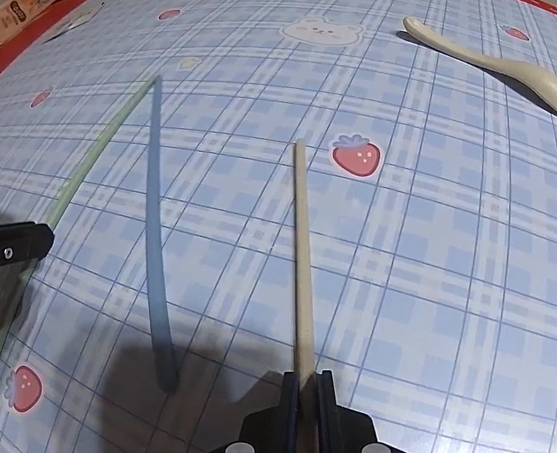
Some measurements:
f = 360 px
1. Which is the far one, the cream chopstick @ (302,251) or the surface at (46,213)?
That's the surface at (46,213).
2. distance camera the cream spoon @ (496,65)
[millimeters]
The cream spoon @ (496,65) sits about 208 millimeters away.
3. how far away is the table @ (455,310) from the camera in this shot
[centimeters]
About 13.0 centimeters.
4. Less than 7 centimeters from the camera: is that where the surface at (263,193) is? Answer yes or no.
no
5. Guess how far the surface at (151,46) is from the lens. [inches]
Looks like 11.7 inches.
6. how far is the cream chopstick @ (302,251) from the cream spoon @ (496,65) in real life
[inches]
Straight line: 7.9 inches.
